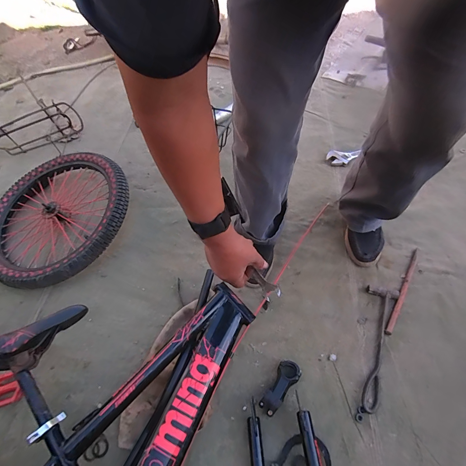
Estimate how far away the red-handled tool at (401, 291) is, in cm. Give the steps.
Edge pixels: (418, 249), (387, 335)
Physical size across the line of sight ≈ 24.4 cm
Size in pixels = √((418 - 387)² + (335 - 249)²) = 91 px
Focal length ≈ 280 px
Distance = focal length · physical size / size in pixels = 280 · 24.4 / 91 = 75.1 cm
